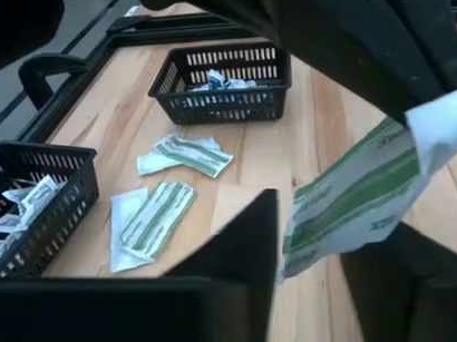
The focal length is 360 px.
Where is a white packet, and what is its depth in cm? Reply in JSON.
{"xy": [151, 226], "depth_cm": 31.5}
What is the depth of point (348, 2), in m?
0.061
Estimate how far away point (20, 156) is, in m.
0.350
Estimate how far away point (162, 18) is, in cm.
64.3
